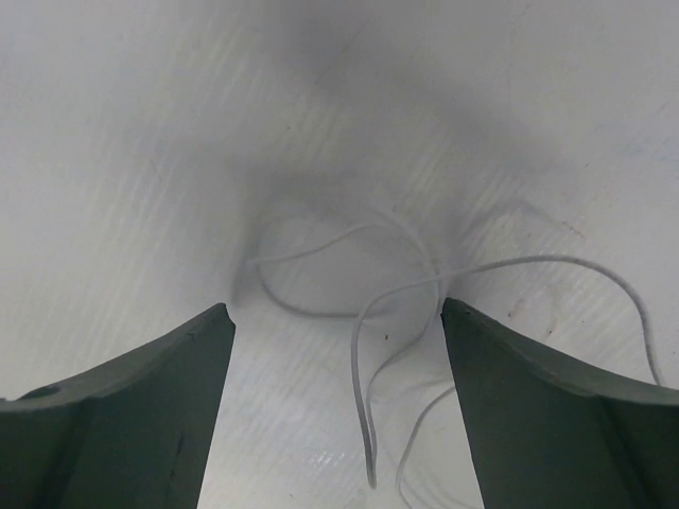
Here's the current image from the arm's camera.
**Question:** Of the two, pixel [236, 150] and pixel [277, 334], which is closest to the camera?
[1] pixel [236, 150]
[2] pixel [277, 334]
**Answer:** [1] pixel [236, 150]

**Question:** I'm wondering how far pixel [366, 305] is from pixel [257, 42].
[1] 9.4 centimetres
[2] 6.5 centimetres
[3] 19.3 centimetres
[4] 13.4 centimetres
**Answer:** [1] 9.4 centimetres

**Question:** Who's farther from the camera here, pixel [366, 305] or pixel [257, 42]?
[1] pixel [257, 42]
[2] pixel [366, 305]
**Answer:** [2] pixel [366, 305]

